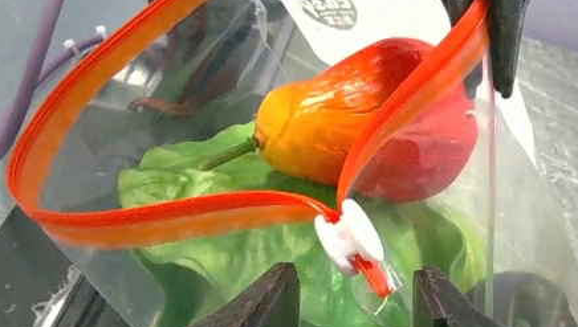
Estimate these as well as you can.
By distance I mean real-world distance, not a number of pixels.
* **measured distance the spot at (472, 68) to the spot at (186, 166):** 11 cm
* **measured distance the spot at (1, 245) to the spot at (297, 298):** 27 cm
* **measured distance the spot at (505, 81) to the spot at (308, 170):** 7 cm
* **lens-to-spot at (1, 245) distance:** 36 cm
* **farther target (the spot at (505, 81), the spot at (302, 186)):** The spot at (302, 186)
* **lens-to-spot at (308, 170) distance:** 19 cm
